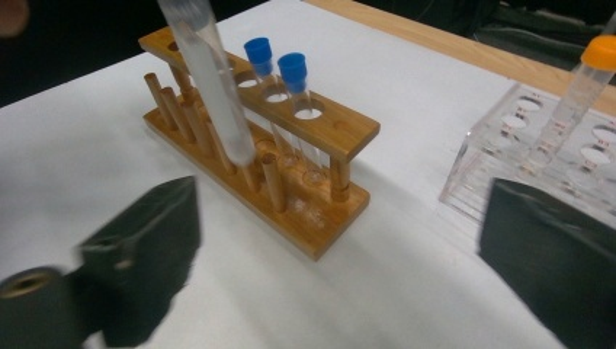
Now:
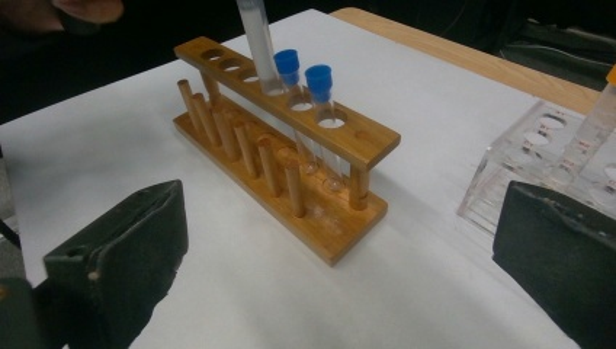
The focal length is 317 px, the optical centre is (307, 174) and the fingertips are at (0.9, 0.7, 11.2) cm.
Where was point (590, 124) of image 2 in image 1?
[565, 105]
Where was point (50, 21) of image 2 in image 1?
out of view
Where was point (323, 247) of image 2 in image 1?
[306, 242]
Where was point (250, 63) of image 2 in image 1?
[221, 53]
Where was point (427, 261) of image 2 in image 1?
[411, 249]
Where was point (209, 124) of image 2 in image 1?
[181, 119]
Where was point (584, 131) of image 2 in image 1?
[560, 112]
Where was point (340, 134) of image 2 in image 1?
[318, 125]
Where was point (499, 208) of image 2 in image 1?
[479, 194]
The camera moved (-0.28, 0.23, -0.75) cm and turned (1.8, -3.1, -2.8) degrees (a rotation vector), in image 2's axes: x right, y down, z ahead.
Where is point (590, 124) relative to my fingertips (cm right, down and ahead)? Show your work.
Match in image 1: (565, 105)
Lens distortion: small
With the camera's turn undone = (565, 105) rotated by (-1.8, 3.1, 2.8) degrees = (596, 126)
Parallax in x = 596 - 590 = 6 px, too small to triangulate
Estimated depth ≈ 20.4 cm
Right of the camera ≈ 18.4 cm
Down from the camera ≈ -3.2 cm
From the fingertips = (right, down, depth) - fingertips = (18.4, -3.2, 20.4) - (0.9, 0.7, 11.2) = (17.5, -3.9, 9.2) cm
Would the fingertips close on that exact spot? no
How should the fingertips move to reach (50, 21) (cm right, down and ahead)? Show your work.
Match in image 1: out of view, so can't triangulate
Estimated depth ≈ 22.0 cm
Right of the camera ≈ -18.0 cm
Down from the camera ≈ -10.7 cm
From the fingertips = (right, down, depth) - fingertips = (-18.0, -10.7, 22.0) - (0.9, 0.7, 11.2) = (-18.9, -11.4, 10.8) cm
Would the fingertips close on that exact spot? no
